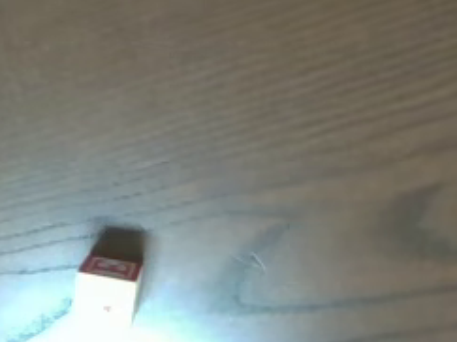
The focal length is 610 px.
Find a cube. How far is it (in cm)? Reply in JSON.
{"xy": [108, 277], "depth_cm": 29.7}
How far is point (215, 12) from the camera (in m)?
0.308
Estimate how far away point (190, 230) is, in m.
0.322
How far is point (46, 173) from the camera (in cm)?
32.5
